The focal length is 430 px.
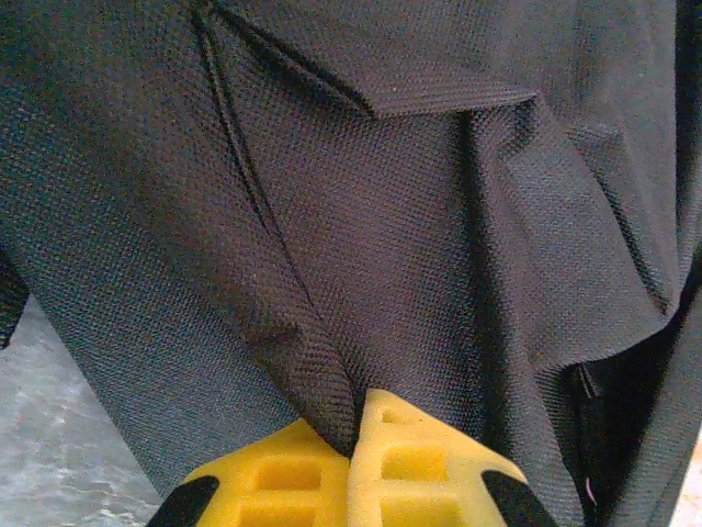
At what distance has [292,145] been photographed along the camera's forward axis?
117 mm

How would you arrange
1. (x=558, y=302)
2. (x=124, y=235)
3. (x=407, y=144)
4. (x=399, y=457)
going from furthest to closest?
(x=558, y=302) > (x=407, y=144) > (x=124, y=235) > (x=399, y=457)

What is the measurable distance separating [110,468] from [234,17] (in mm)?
147

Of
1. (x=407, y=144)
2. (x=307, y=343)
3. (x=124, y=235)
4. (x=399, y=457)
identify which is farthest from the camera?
(x=407, y=144)

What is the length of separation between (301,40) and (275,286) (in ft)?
0.217

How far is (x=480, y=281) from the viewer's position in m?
0.146

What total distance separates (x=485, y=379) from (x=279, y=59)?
0.119m

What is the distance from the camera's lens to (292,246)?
0.115 metres

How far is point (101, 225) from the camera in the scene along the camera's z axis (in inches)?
4.44

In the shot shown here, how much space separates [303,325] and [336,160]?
0.174 feet

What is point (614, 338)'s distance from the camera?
0.174 m

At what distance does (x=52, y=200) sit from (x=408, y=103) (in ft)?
0.328

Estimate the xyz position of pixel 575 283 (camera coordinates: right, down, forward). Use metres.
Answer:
(0.091, 0.008, 0.170)

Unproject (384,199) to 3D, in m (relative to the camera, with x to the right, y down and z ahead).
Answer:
(0.012, -0.020, 0.135)

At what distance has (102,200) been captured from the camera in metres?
0.111

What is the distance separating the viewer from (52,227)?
0.365 ft

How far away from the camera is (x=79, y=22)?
0.096 meters

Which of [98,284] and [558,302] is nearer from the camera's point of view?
[98,284]

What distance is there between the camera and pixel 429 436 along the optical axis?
0.248 ft

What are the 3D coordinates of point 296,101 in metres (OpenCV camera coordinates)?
(-0.013, -0.044, 0.117)

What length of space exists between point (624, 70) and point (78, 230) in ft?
0.683

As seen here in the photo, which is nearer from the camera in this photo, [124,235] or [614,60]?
[124,235]

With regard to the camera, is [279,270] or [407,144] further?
[407,144]
